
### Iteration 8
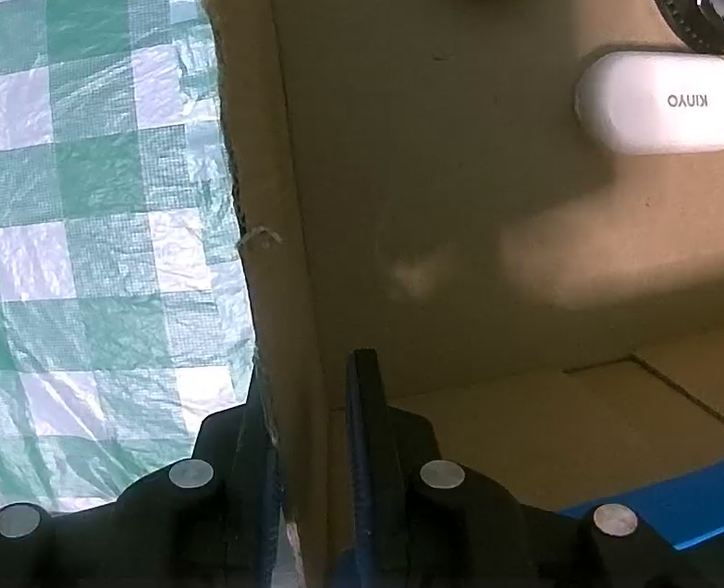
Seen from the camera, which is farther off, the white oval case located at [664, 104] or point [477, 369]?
point [477, 369]
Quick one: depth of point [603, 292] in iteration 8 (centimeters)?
20.5

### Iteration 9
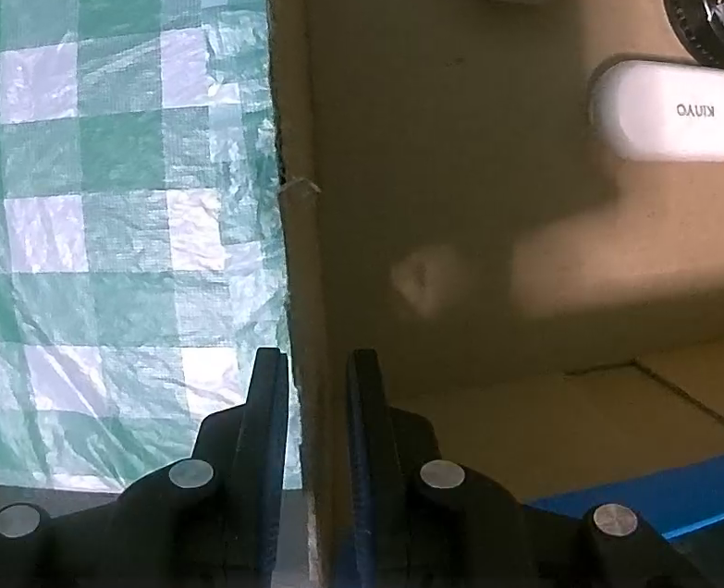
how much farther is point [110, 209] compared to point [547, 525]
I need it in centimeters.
11.3
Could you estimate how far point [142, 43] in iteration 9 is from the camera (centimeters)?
17.8

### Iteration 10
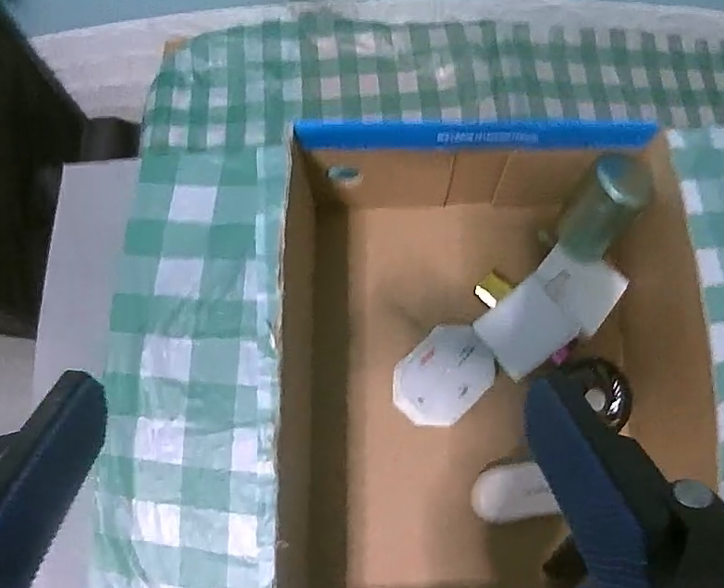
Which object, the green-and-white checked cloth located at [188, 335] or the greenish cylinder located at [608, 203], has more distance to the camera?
green-and-white checked cloth
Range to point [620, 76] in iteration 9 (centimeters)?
17.0
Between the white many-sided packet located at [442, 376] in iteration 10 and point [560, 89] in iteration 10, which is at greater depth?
point [560, 89] in iteration 10
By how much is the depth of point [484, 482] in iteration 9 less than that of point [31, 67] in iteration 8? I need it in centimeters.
8.9
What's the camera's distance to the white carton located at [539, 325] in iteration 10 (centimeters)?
33.3
